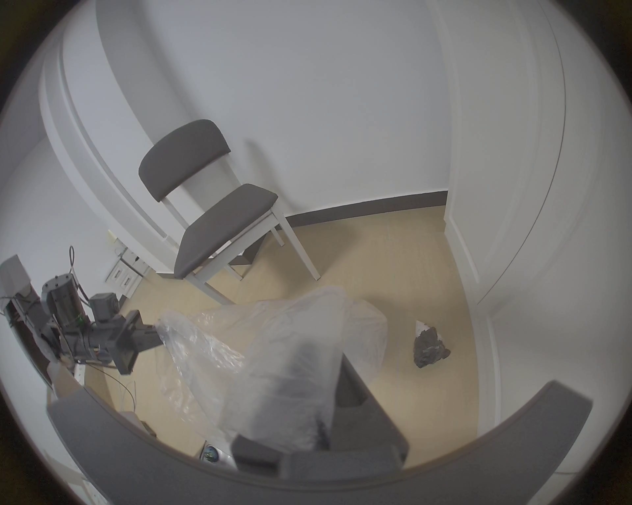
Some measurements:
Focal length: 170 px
Input: Please determine whether pixel (x=426, y=220) is closer to the camera than pixel (x=453, y=235). (yes/no)
Output: No
Input: Depth to pixel (x=452, y=133), please. Reply in plain English.
Output: About 36.4 cm from the camera.
Input: Pixel (x=432, y=230) — depth? Reply in plain English.
Output: I'd say 70.6 cm.
